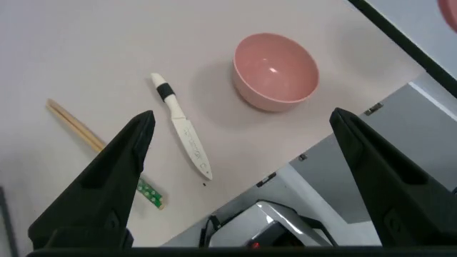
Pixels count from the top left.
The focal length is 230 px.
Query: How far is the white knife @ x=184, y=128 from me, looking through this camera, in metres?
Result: The depth is 0.369 metres.
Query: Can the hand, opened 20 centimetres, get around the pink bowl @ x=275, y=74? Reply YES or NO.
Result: YES
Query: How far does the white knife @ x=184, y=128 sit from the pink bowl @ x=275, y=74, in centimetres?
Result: Approximately 21.1 centimetres.
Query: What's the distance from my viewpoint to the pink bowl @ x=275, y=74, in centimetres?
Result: Roughly 45.3 centimetres from the viewpoint.
